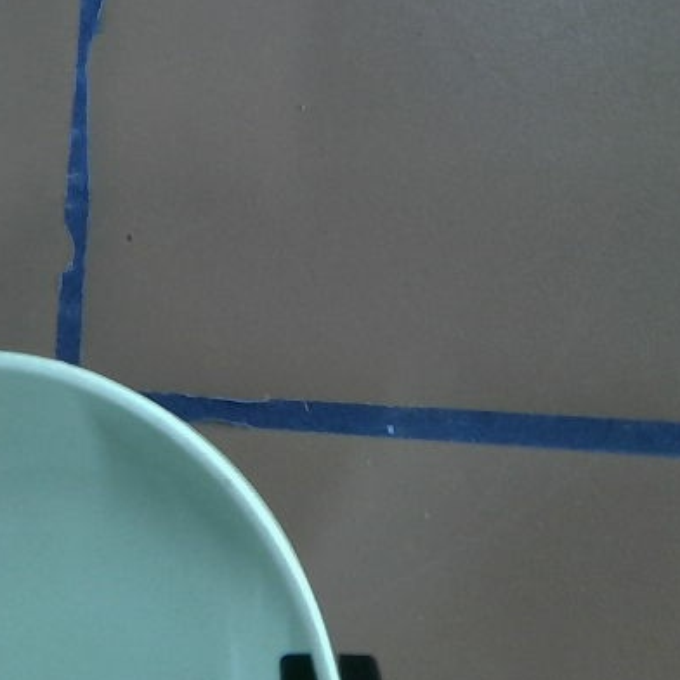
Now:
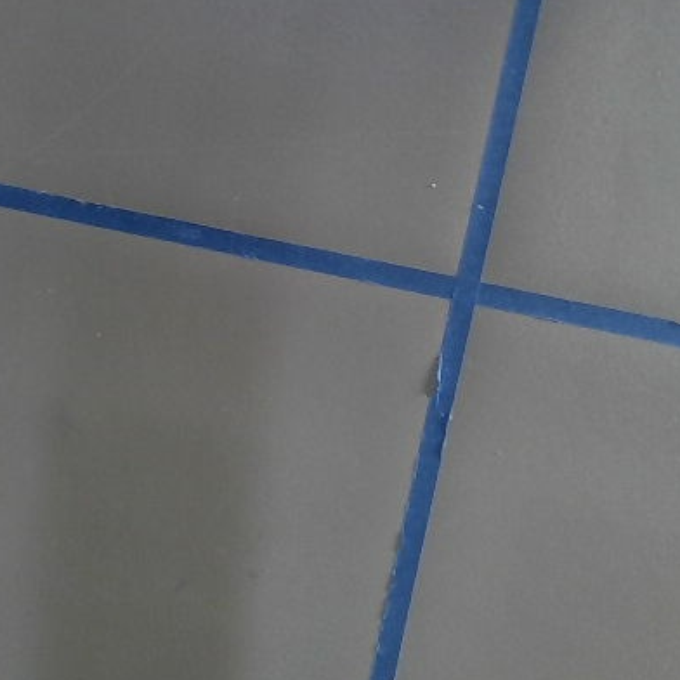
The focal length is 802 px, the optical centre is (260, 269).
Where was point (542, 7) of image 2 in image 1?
out of view
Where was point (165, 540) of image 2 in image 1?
out of view
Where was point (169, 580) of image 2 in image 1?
out of view
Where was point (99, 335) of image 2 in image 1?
out of view
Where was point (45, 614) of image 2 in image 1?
out of view
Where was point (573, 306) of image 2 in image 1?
out of view
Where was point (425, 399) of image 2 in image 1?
out of view
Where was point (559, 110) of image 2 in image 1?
out of view
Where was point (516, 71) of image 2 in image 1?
out of view
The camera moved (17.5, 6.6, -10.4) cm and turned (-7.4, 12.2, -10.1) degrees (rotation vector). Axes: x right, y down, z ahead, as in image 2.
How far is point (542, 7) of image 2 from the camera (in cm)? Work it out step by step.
In image 1: out of view, so can't triangulate
Depth ≈ 34.0 cm
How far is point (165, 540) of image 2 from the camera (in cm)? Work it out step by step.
In image 1: out of view, so can't triangulate
Depth ≈ 34.9 cm
